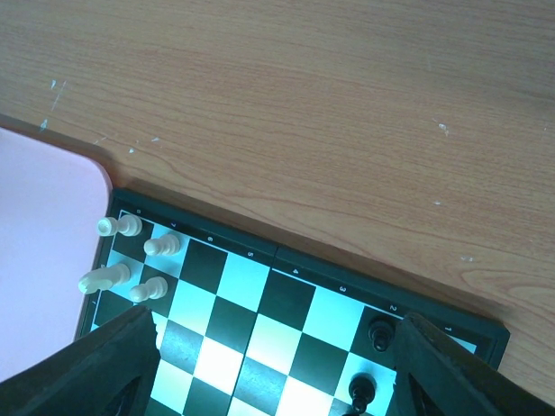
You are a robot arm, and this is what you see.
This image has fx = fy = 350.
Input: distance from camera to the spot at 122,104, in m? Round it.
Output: 0.29 meters.
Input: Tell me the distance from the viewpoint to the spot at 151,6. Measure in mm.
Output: 280 millimeters.
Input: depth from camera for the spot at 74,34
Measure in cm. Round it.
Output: 30 centimeters.
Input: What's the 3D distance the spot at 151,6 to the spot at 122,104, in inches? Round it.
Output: 3 inches.
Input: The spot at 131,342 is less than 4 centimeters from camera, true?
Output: Nope.
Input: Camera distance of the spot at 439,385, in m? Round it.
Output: 0.07 meters.
